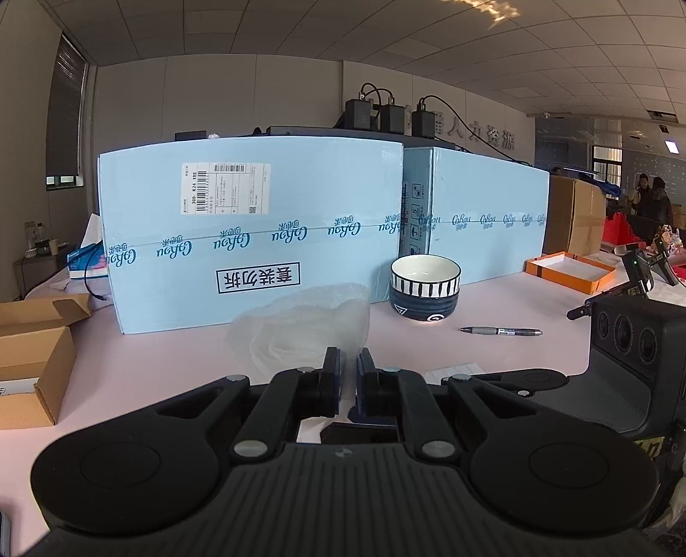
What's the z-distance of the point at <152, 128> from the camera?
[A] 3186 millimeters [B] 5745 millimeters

[A]

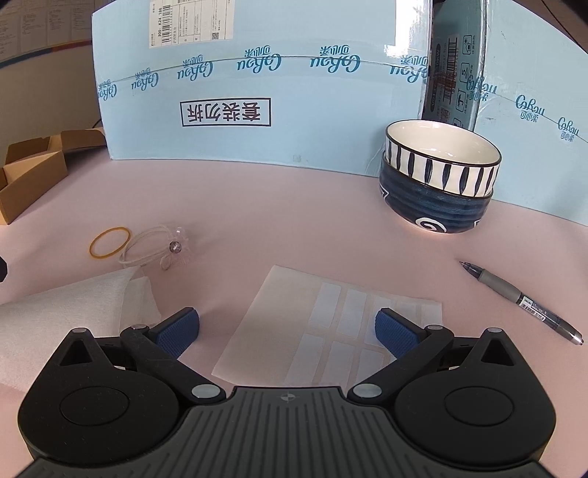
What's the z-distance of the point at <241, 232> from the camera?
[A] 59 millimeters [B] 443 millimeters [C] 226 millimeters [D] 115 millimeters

[C]

